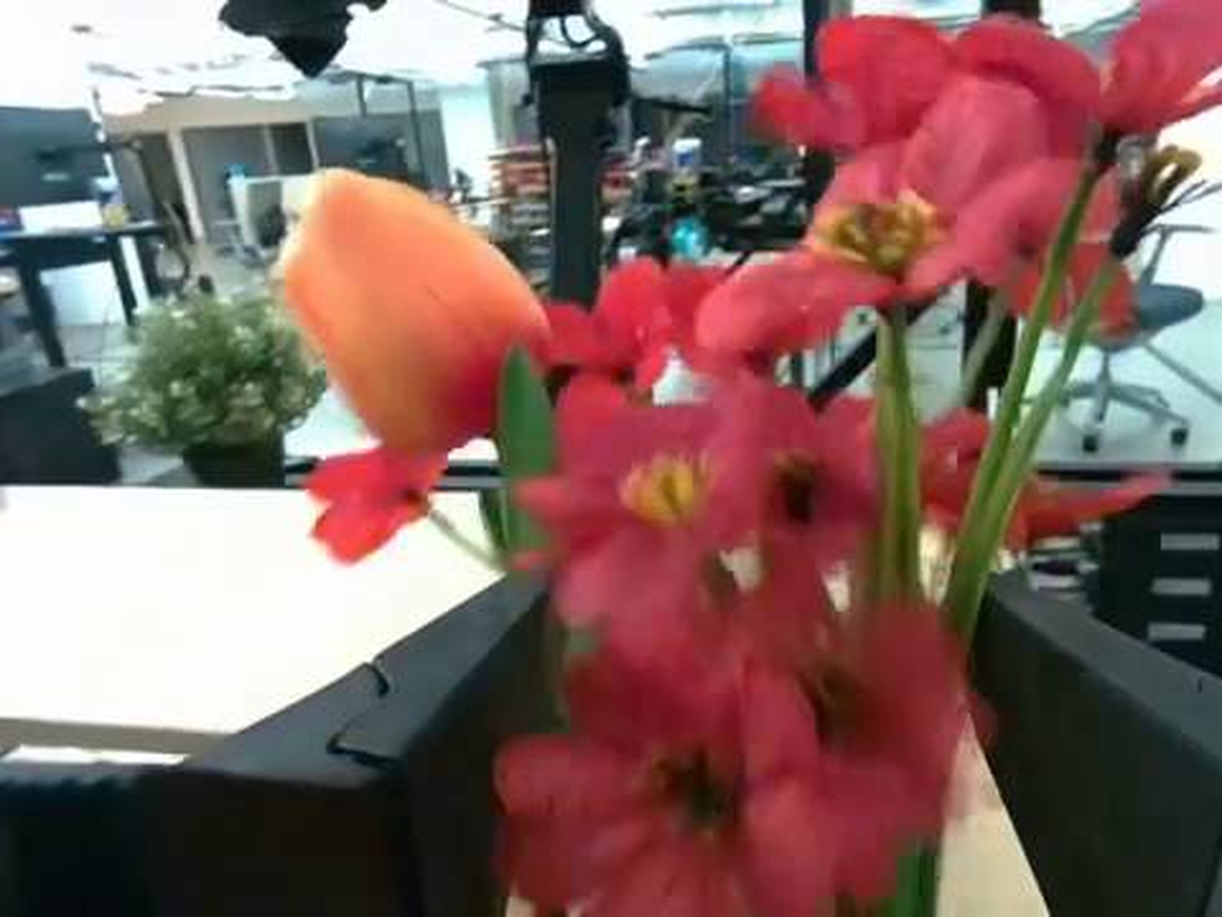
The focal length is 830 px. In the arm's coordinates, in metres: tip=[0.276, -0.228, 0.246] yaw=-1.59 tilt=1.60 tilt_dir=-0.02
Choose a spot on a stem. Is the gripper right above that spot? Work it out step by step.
Stem: pixel (961, 594)
Going straight down, the gripper lands at: (774, 608)
Offset right in the picture: about 0.023 m
Offset up in the picture: about -0.005 m
Picture right, in the arm's axes = (cos(yaw), sin(yaw)) = (cos(-1.59), sin(-1.59)) = (-0.019, -1.000)
Picture up, in the arm's axes = (-sin(yaw), cos(yaw)) = (1.000, -0.019)
Move = offset right * picture right + offset up * picture up = 0.023 * (-0.019, -1.000) + (-0.005) * (1.000, -0.019) = (-0.005, -0.023) m
Target = tip + move = (0.276, -0.228) + (-0.005, -0.023) = (0.271, -0.251) m
Length of the move = sqrt((-0.005)^2 + (-0.023)^2) = 0.024 m
Lined up (within 0.02 m)? 0.024 >= 0.02, so no
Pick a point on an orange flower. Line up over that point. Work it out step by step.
Orange flower: pixel (413, 301)
Going straight down, the gripper lands at: (774, 608)
Offset right in the picture: about -0.050 m
Offset up in the picture: about 0.017 m
Picture right, in the arm's axes = (cos(yaw), sin(yaw)) = (cos(-1.59), sin(-1.59)) = (-0.019, -1.000)
Picture up, in the arm's axes = (-sin(yaw), cos(yaw)) = (1.000, -0.019)
Move = offset right * picture right + offset up * picture up = -0.050 * (-0.019, -1.000) + 0.017 * (1.000, -0.019) = (0.018, 0.050) m
Target = tip + move = (0.276, -0.228) + (0.018, 0.050) = (0.294, -0.178) m
Length of the move = sqrt(0.018^2 + 0.050^2) = 0.053 m
Lined up before the move (within 0.02 m)? 0.053 >= 0.02, so no
